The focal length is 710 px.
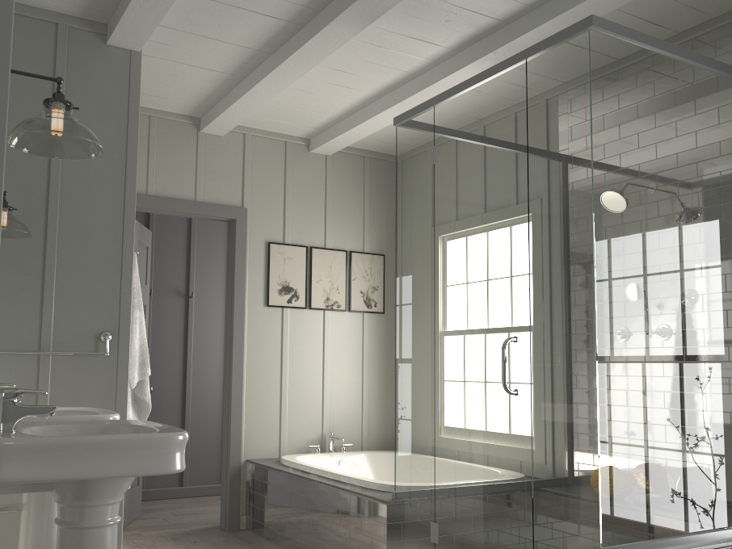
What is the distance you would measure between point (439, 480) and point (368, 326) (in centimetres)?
236

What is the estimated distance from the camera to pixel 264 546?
428 centimetres

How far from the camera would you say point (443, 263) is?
325cm

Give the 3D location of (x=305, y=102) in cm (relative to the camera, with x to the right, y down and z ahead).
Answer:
(-39, -110, 461)

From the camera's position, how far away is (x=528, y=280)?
2.79m

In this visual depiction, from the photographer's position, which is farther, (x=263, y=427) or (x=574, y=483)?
(x=263, y=427)

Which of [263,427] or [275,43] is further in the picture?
[263,427]

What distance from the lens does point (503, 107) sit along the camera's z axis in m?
3.00

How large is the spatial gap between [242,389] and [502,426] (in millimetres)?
2395

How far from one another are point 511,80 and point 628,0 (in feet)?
2.31

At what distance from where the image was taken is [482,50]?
375 cm

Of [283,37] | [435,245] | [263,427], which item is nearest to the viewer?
[435,245]

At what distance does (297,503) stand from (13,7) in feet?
10.4

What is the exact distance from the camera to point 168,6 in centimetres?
319

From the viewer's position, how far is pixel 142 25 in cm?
336

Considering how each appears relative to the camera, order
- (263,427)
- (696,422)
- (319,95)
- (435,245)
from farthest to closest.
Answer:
(263,427)
(319,95)
(435,245)
(696,422)

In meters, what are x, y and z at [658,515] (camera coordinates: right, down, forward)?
(1.04, 0.86, 2.58)

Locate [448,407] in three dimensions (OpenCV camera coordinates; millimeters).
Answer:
(357, 582, 3133)

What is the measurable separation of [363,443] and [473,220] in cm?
268

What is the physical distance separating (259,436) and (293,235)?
1.45m

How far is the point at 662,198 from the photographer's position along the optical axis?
2.78m

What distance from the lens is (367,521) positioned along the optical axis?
11.5ft

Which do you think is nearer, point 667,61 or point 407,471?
point 667,61
